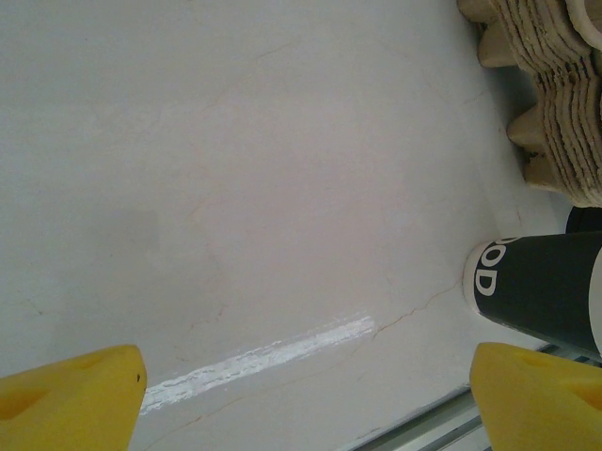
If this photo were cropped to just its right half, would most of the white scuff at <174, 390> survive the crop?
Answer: no
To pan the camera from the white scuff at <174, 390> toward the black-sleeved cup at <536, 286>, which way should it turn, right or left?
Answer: right
